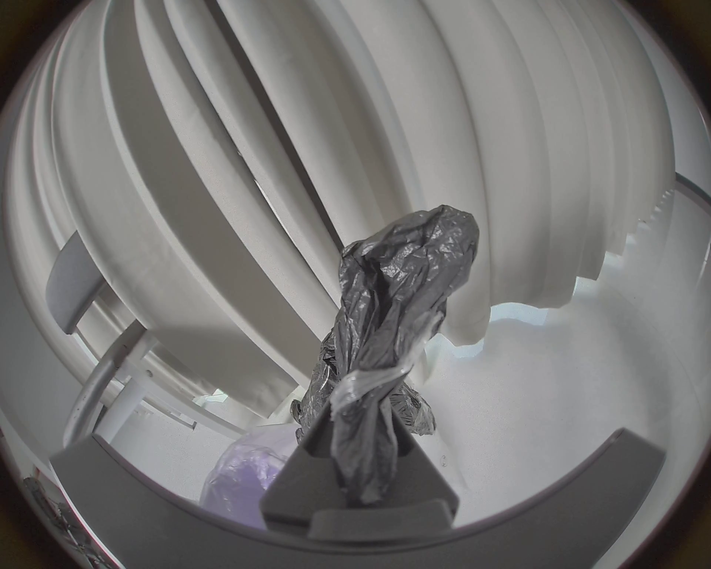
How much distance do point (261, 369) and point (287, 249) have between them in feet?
1.223

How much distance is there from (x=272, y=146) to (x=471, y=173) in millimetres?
259

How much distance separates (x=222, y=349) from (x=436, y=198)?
0.505m

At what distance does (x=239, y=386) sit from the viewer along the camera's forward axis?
39.9 centimetres

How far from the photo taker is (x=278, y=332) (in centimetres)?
32.2

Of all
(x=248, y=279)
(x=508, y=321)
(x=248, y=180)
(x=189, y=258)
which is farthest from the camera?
(x=508, y=321)

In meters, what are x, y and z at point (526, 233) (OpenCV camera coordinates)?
(0.342, -0.102, 0.296)

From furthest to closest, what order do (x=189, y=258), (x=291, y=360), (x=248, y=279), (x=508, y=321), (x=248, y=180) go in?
(x=508, y=321), (x=291, y=360), (x=248, y=279), (x=189, y=258), (x=248, y=180)

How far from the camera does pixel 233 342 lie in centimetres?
38.3

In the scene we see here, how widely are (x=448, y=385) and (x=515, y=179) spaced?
17.18 inches

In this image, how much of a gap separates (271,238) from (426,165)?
214 mm

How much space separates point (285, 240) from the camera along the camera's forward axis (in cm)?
21.2

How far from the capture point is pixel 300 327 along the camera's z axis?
0.365 metres

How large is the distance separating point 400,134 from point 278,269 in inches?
9.34

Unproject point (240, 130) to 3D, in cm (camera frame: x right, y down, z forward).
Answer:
(-10.6, -14.2, 13.0)

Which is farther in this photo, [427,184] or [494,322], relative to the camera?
[494,322]

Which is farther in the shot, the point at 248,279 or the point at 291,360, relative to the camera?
the point at 291,360

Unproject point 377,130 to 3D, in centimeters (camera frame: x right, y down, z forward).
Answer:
(3.0, -20.8, 21.5)

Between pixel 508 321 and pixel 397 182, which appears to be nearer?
pixel 397 182

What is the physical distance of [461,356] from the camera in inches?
16.50

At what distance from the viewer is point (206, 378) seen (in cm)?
34.3

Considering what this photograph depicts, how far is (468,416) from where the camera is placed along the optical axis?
0.310 metres

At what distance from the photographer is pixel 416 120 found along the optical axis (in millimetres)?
185
